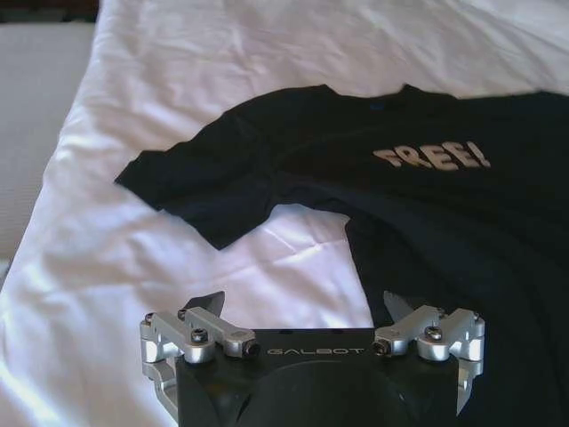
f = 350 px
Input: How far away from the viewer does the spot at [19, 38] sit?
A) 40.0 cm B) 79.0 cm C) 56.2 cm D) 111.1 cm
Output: D
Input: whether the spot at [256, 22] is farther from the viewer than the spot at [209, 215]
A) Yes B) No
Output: A
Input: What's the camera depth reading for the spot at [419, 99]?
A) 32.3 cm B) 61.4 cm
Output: B
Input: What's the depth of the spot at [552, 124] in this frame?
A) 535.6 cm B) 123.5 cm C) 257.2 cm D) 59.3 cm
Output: D
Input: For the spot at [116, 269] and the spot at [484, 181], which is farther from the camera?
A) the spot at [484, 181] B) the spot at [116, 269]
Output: A
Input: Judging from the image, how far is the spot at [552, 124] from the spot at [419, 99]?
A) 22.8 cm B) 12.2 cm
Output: A
